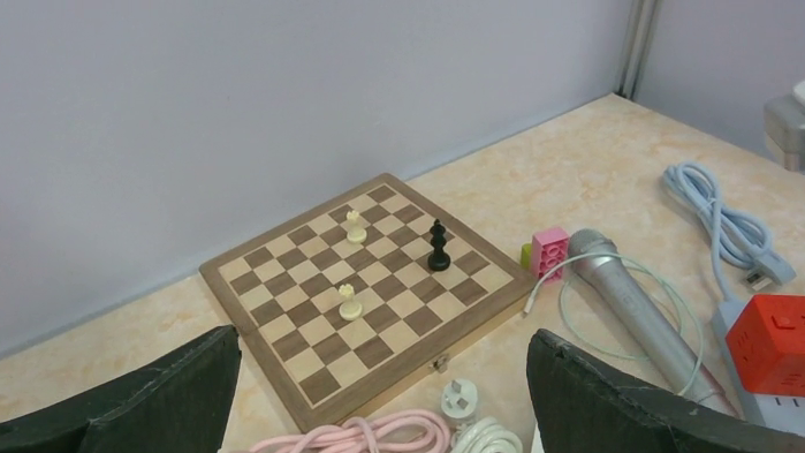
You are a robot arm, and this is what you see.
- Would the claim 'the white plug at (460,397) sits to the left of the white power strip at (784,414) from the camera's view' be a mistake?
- no
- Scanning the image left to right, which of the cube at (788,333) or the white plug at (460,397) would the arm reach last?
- the cube
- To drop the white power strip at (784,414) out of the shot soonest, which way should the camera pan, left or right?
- left
